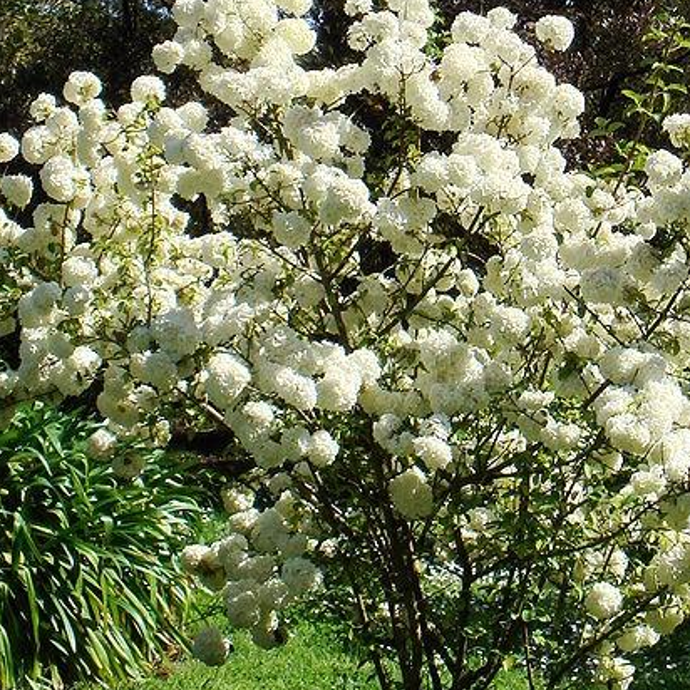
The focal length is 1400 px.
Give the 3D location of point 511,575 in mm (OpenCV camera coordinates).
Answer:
(459, 631, 3922)

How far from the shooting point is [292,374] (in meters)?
3.27

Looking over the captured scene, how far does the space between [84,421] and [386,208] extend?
3.28 meters

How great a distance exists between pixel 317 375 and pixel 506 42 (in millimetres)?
1040

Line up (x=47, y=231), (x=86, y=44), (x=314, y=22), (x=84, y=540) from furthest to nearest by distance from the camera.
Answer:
(x=86, y=44) → (x=314, y=22) → (x=84, y=540) → (x=47, y=231)

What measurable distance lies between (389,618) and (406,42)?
1.66m

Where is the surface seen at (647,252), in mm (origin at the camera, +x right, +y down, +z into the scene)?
(754, -232, 3486)

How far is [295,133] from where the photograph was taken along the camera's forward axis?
3515 millimetres

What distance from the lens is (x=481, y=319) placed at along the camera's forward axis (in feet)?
12.1

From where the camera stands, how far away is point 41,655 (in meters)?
5.54

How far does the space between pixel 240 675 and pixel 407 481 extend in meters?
2.30

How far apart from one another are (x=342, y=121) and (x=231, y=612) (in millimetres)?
1357

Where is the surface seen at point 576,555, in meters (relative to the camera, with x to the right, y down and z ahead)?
(0.63, 0.57, 3.85)

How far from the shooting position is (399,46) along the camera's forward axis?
11.6 ft

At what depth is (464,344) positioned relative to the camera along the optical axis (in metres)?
3.54

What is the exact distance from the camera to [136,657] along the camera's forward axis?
5.76 m

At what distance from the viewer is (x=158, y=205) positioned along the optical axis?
406cm

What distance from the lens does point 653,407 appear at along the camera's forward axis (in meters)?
3.31

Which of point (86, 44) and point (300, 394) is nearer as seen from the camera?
point (300, 394)

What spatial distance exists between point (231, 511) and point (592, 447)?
1.43 m

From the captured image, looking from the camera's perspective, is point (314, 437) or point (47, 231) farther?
point (47, 231)

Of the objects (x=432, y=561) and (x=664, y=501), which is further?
(x=432, y=561)

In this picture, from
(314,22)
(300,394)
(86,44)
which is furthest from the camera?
(86,44)
